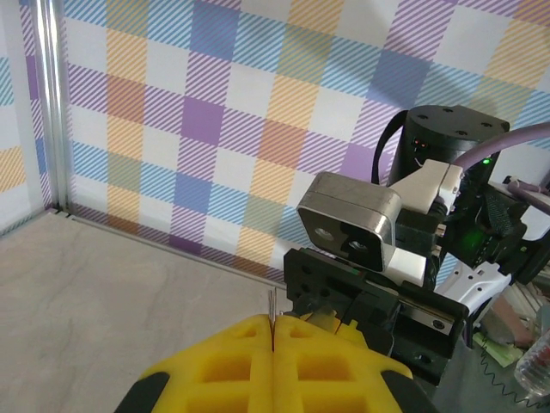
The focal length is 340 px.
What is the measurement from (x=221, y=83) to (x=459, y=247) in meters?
0.545

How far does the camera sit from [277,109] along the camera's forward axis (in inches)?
26.32

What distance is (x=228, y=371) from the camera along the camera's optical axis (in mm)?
73

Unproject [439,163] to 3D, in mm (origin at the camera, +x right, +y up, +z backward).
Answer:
(80, 21, -158)

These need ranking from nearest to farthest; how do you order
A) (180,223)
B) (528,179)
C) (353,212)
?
(353,212), (528,179), (180,223)

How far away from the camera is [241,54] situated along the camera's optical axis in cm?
63.5

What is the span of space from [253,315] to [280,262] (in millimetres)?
181

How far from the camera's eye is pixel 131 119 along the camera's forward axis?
0.741 m

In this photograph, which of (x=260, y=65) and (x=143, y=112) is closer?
(x=260, y=65)

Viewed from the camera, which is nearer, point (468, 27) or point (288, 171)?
point (468, 27)

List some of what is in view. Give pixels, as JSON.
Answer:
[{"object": "thin wire", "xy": [272, 308]}]

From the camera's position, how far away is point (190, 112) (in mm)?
707

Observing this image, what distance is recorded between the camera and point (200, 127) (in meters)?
0.717

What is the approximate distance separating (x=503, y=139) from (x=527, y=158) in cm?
55.9

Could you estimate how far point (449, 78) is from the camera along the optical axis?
584 millimetres

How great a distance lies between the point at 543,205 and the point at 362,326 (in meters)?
0.324

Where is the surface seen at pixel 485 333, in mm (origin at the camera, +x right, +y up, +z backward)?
(479, -279, -742)

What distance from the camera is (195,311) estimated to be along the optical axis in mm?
650
